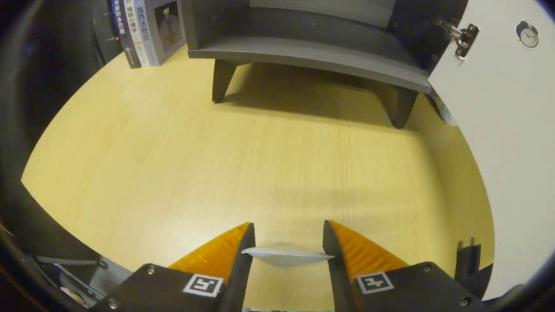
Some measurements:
Question: Does the spot at (143, 79) sit beyond the 80 cm mark from the camera?
(A) No
(B) Yes
Answer: (A)

Question: Does the spot at (220, 129) sit beyond the 14 cm mark from the camera?
(A) Yes
(B) No
Answer: (A)

Question: Does the spot at (404, 106) sit beyond the 40 cm mark from the camera?
(A) Yes
(B) No
Answer: (B)

Question: Does the spot at (125, 224) sit beyond the 50 cm mark from the camera?
(A) Yes
(B) No
Answer: (B)

Question: Does the spot at (172, 121) sit beyond the 10 cm mark from the camera?
(A) No
(B) Yes
Answer: (B)

Question: Does the spot at (151, 93) sit beyond the 19 cm mark from the camera?
(A) No
(B) Yes
Answer: (B)

Question: Is the camera more than 14 cm away from the spot at (117, 117)?
(A) Yes
(B) No
Answer: (A)

